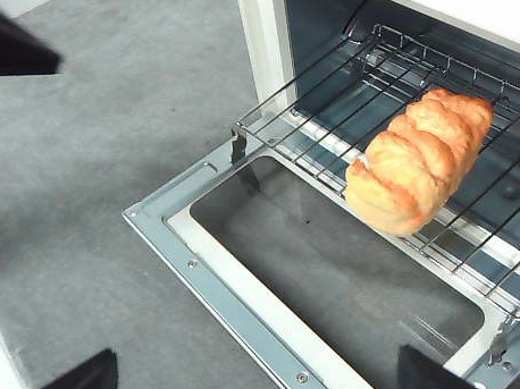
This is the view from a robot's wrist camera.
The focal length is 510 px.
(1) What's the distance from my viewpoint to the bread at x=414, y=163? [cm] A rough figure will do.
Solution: 30 cm, roughly.
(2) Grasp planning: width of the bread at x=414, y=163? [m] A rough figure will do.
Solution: Around 0.06 m across.
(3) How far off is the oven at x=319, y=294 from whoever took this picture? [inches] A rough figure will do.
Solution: Looks like 16 in.
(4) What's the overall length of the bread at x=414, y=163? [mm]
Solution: My estimate is 100 mm.
